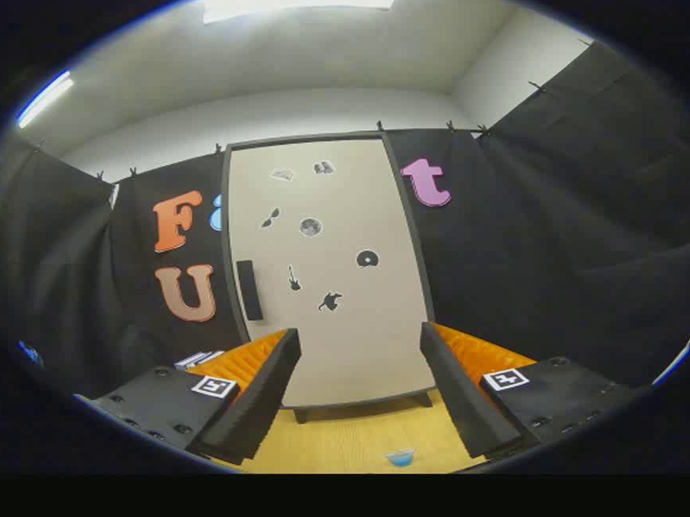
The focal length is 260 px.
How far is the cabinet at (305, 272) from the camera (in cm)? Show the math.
Physical size ≈ 37.5 cm
Edge pixels: (234, 282), (420, 258)
Apparent size = √((420 − 234)² + (282 − 258)²) = 188 px
Distance = focal length × physical size / apparent size = 260 × 37.5 / 188 = 51.9 cm
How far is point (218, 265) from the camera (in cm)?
91.4
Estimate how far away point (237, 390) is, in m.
0.073
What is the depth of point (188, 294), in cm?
86.3
